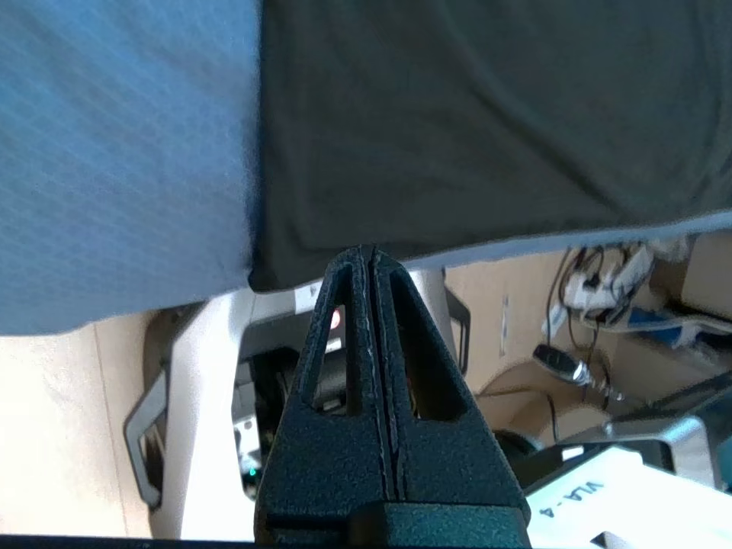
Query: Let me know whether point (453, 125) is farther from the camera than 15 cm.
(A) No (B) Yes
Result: (B) Yes
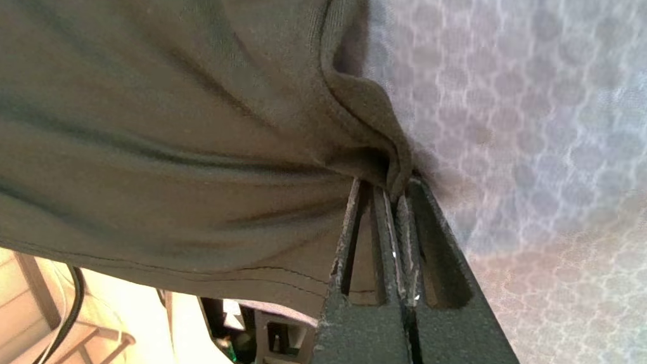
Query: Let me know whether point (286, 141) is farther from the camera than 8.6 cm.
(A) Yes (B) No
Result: (A) Yes
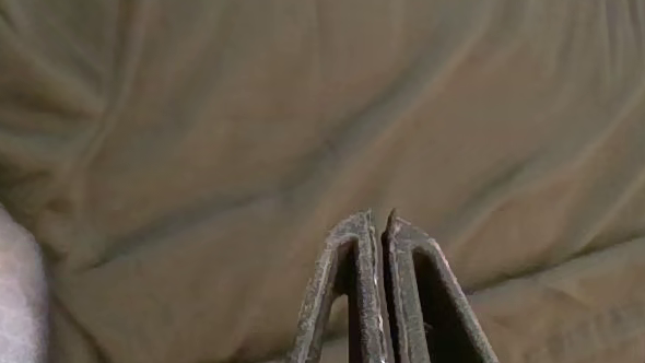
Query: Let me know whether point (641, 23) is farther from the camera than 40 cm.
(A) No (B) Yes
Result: (B) Yes
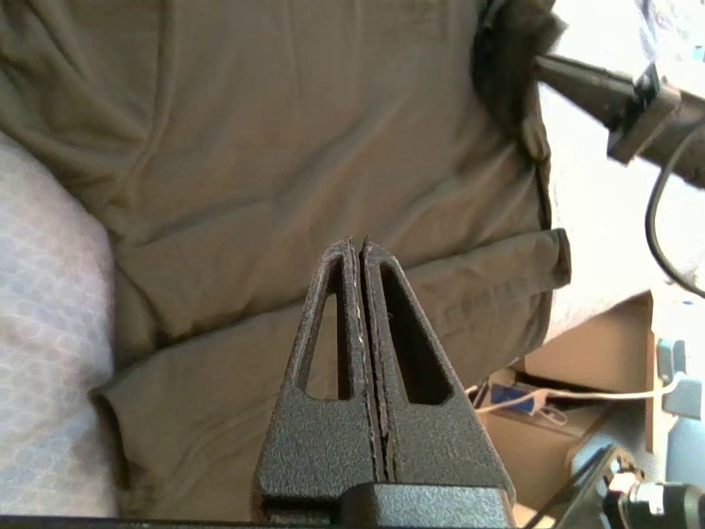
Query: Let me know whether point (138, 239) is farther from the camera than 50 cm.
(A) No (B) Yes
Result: (A) No
